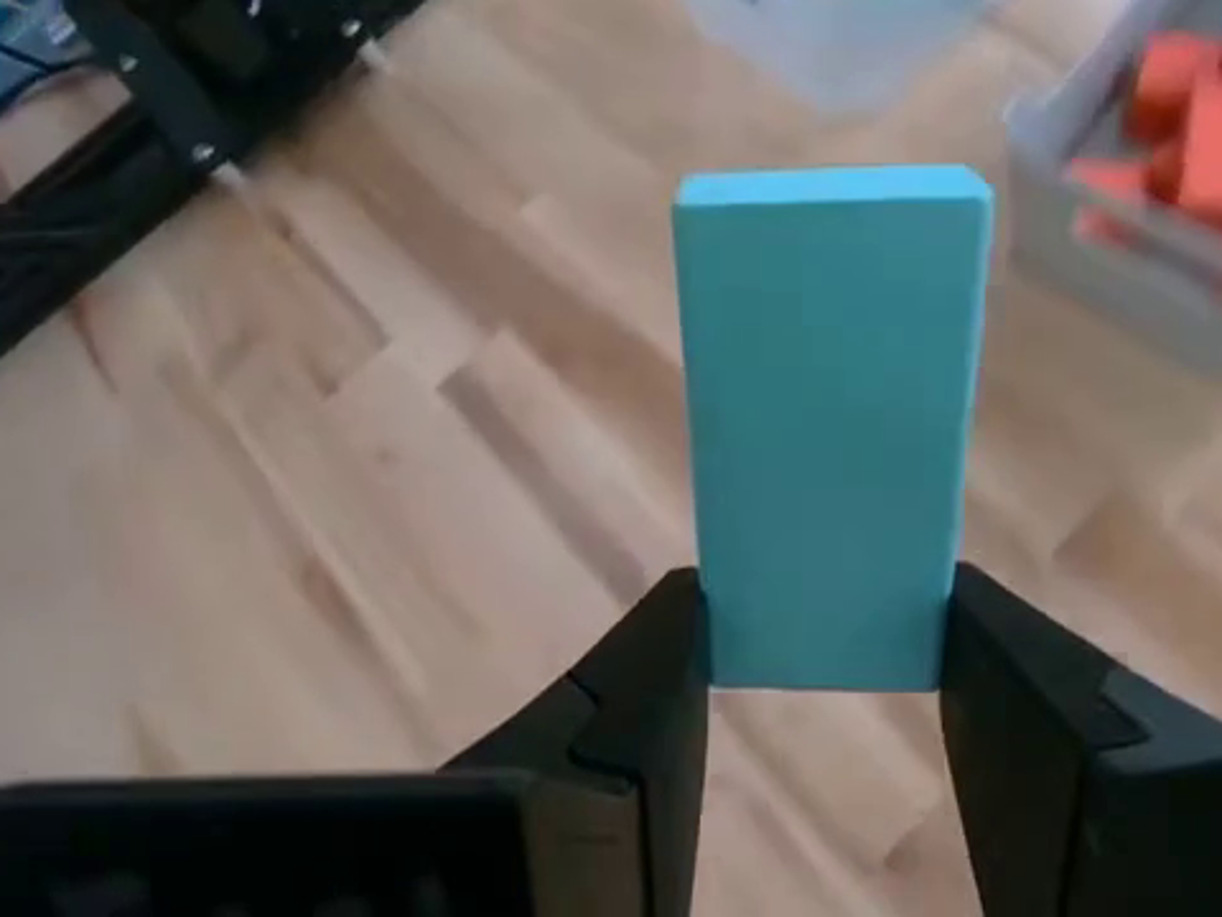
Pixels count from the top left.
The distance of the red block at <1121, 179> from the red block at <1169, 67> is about 2.1 in.
